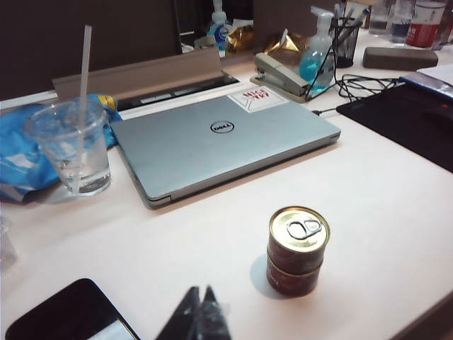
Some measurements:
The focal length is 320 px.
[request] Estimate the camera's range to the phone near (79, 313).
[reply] 296 mm
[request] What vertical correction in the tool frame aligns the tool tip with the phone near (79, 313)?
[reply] Down by 178 mm
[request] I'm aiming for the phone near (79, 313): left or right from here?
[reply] Left
